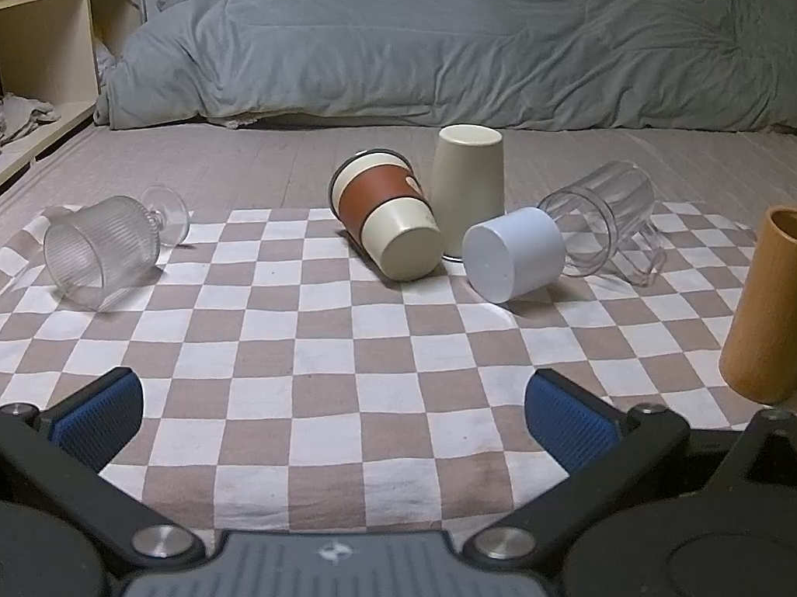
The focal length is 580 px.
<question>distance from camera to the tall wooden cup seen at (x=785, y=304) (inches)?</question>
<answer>11.0 in.</answer>
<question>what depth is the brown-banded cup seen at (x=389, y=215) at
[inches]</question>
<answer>18.0 in.</answer>
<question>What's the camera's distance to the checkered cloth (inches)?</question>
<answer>15.2 in.</answer>
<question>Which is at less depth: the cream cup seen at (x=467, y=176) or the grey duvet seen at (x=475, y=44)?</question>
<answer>The cream cup.</answer>
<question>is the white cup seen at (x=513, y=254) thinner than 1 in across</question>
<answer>No.</answer>
